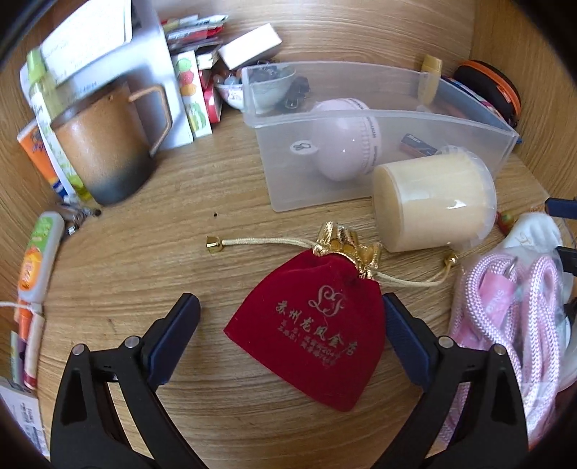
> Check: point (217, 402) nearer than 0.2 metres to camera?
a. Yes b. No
a. Yes
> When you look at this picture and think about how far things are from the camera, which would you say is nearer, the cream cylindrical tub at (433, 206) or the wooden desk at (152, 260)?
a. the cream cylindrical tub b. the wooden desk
a. the cream cylindrical tub
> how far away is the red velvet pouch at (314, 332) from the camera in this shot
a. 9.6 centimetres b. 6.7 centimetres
a. 9.6 centimetres
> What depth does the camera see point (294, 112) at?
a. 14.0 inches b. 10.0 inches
b. 10.0 inches
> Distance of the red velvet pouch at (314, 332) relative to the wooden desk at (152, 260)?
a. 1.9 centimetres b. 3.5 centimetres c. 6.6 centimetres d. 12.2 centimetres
d. 12.2 centimetres
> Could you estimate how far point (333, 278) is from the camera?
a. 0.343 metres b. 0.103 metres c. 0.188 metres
b. 0.103 metres
